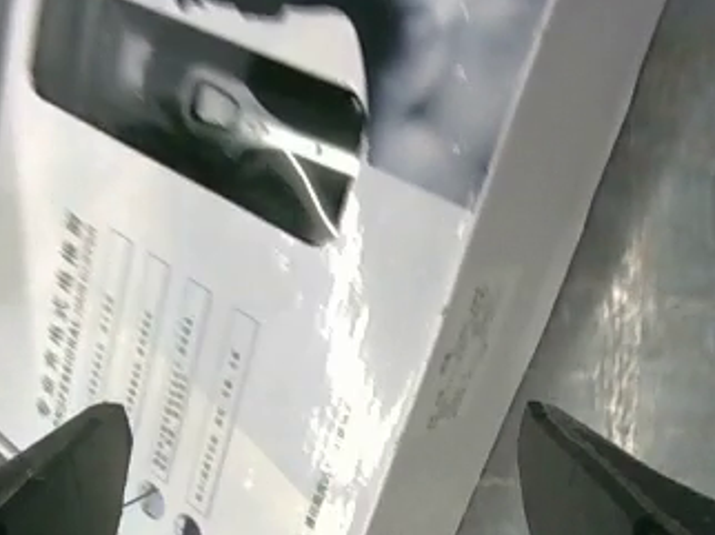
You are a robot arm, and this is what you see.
Q: To get my fingers lined up with the clipper, which way and how far do I move sideways, in metres? Just the number. Count right as positive.
A: -0.039
Q: find the forward offset of the clipper from the fingertips along the gripper's axis
Measure in metres. Just the number.
A: 0.135
Q: how far forward must the claw go to be level with the box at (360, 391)
Measure in metres. Just the number.
A: 0.055
Q: left/right distance from the fingertips to the box
Measure in metres. Just the number. Count right as positive.
A: 0.010
